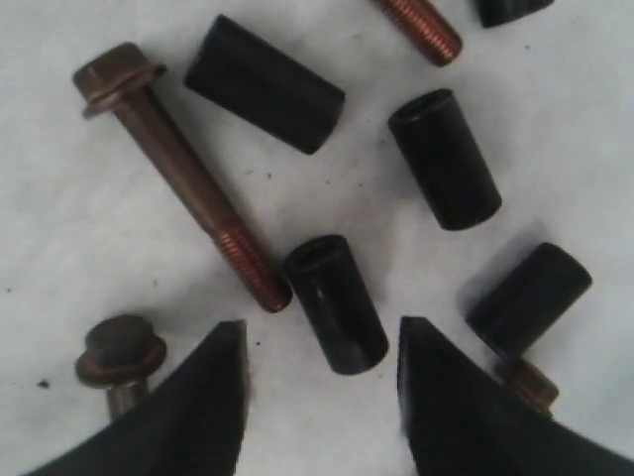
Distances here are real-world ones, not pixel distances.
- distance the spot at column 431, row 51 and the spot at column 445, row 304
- approximately 69 mm
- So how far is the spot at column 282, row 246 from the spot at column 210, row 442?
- approximately 51 mm
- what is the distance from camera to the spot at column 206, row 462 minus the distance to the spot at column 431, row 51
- approximately -36 mm
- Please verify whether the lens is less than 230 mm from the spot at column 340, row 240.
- yes
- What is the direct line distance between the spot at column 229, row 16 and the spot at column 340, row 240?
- approximately 57 mm
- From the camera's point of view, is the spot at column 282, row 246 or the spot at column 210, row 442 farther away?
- the spot at column 282, row 246
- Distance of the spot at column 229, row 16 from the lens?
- approximately 107 mm
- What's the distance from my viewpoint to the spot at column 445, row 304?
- approximately 140 mm
